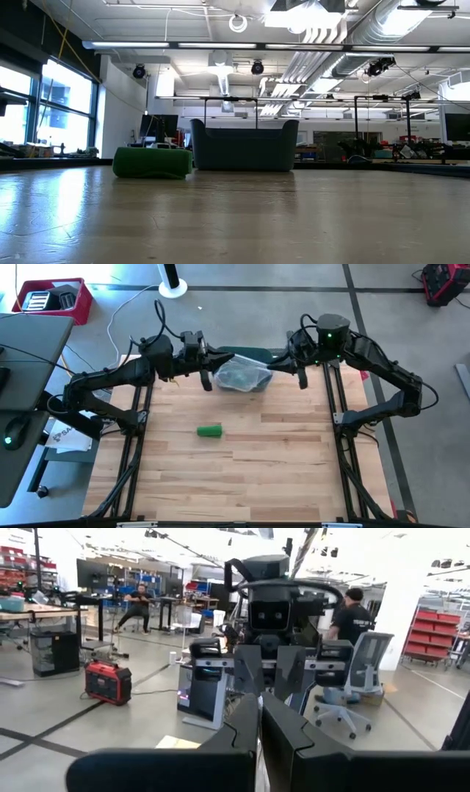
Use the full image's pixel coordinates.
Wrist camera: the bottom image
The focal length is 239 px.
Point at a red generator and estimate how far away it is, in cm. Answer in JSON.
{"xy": [108, 681], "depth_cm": 251.1}
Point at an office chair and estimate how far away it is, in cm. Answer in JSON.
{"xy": [352, 686], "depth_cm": 262.8}
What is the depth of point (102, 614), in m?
4.354
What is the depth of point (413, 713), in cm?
341.7
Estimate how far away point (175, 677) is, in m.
3.563
